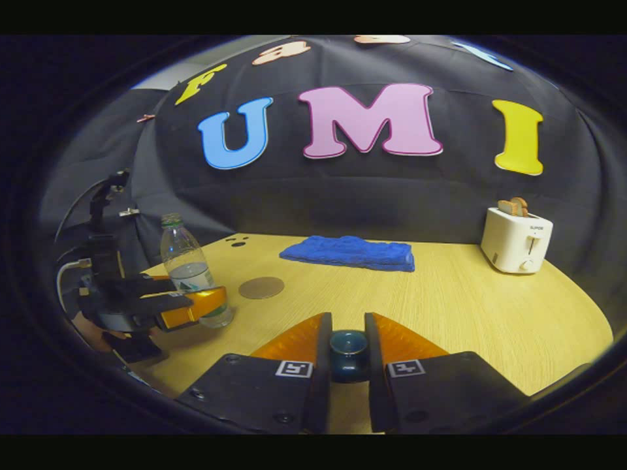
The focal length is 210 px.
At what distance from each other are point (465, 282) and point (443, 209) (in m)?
0.278

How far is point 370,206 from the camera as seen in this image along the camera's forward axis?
0.604 meters

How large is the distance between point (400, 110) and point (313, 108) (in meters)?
0.263

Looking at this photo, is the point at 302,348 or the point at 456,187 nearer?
the point at 302,348

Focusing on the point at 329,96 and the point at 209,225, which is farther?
the point at 209,225

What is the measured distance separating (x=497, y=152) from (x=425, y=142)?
0.233 m

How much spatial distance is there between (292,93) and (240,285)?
2.197 feet

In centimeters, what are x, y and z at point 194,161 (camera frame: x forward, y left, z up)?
(70.9, 49.9, 33.6)

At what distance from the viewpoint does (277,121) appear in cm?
58.2

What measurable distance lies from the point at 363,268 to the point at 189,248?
0.391 meters

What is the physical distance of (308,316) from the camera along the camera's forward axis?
334 mm

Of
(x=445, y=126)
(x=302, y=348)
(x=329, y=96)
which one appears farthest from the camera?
(x=329, y=96)

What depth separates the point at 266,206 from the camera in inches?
28.28

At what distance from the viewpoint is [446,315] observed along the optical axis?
0.907 feet

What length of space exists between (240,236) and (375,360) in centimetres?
83.2

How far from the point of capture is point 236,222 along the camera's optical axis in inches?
31.62

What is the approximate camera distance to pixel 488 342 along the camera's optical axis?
0.608ft

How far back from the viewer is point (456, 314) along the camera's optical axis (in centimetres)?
26.9

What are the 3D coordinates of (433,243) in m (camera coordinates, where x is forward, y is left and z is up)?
(0.598, -0.388, -0.031)

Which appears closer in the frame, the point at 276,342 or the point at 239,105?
the point at 276,342

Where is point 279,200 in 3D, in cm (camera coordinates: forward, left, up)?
(68.9, 11.7, 13.0)

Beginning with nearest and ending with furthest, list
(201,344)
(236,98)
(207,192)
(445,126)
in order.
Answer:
(201,344) < (445,126) < (236,98) < (207,192)

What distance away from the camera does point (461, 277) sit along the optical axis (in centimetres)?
38.4
